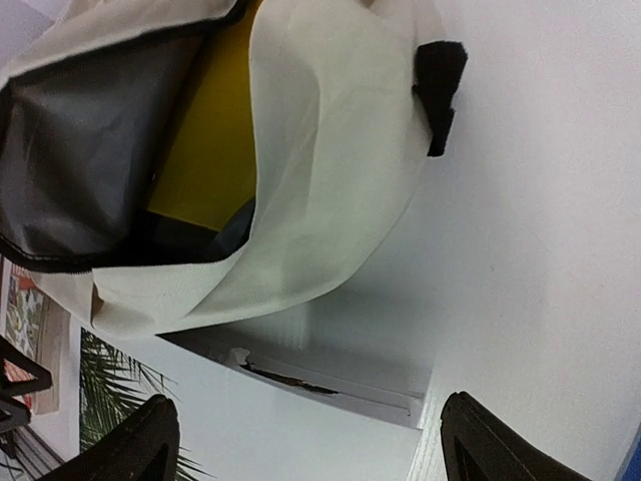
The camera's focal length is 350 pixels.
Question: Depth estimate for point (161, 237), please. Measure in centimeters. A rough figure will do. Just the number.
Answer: 22

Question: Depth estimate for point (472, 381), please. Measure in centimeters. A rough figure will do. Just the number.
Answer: 17

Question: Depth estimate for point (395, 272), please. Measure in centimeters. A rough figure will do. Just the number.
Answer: 19

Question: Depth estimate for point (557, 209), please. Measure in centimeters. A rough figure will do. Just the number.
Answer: 16

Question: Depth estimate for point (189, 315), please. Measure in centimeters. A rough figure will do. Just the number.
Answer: 17

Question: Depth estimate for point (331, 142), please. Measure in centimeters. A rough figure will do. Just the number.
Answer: 14

